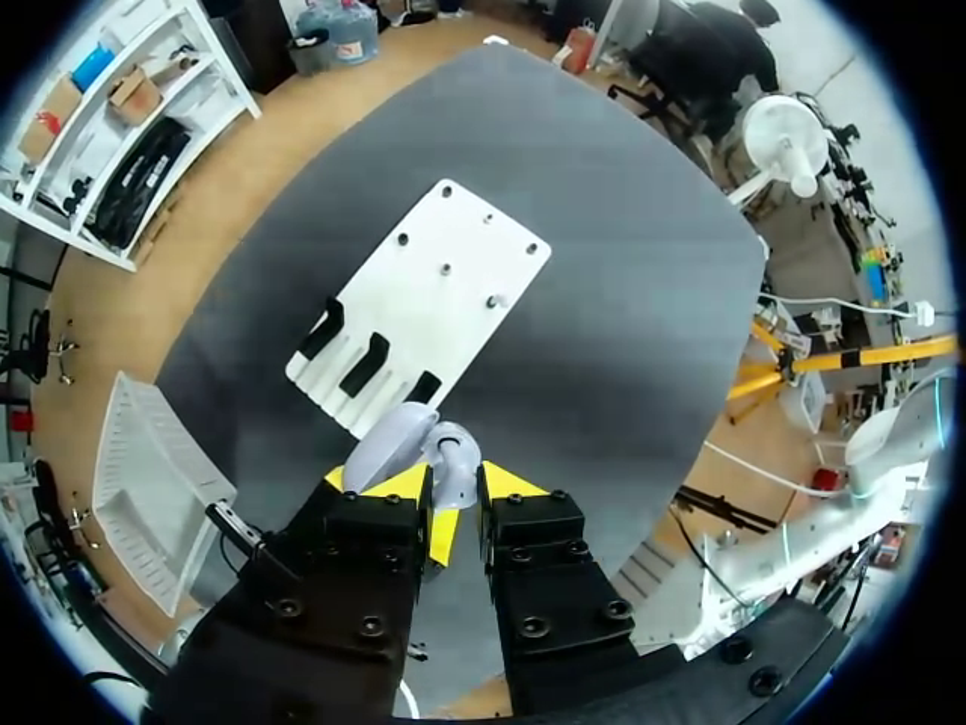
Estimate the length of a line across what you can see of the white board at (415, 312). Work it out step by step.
True size ≈ 15.8 cm
Edge pixels: (359, 270), (474, 357)
Size in the image = √((474 - 359)² + (357 - 270)²) = 144 px
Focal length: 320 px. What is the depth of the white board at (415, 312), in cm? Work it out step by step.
Depth = focal length · true size / size in the image = 320 · 15.8 / 144 = 35.1 cm
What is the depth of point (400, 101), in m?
0.370
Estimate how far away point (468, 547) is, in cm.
31.7
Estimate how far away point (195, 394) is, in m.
0.313
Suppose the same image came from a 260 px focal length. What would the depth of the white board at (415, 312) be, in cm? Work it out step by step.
Depth = focal length · true size / size in the image = 260 · 15.8 / 144 = 28.5 cm
